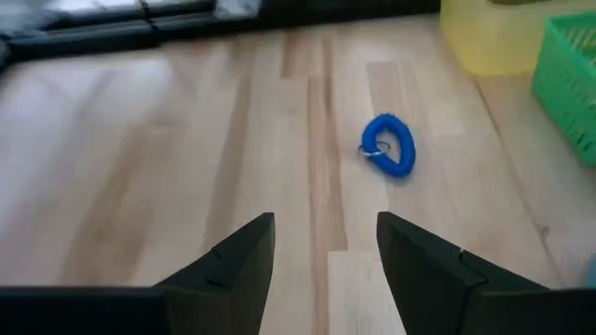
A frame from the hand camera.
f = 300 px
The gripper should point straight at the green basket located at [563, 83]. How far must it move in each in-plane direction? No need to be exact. right 177 mm, then up 41 mm
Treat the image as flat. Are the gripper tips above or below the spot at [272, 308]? above
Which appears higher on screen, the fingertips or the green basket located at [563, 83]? the green basket located at [563, 83]
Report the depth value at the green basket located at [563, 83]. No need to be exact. around 212 mm
